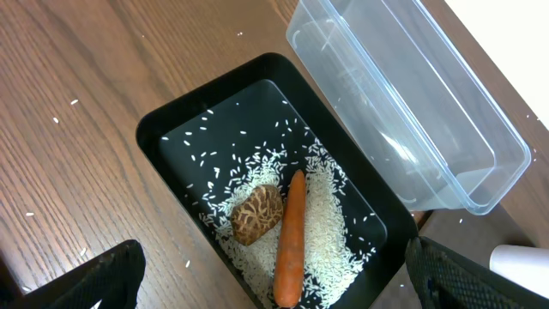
what in-plane offset gets the end effector aligned with the orange carrot in the wrist cam view
I need it in cm. Leave out the unit. Count right and up as positive.
1.4, -13.2
Which way should the end effector shift to line up with the shallow black rectangular tray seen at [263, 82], left or right?
left
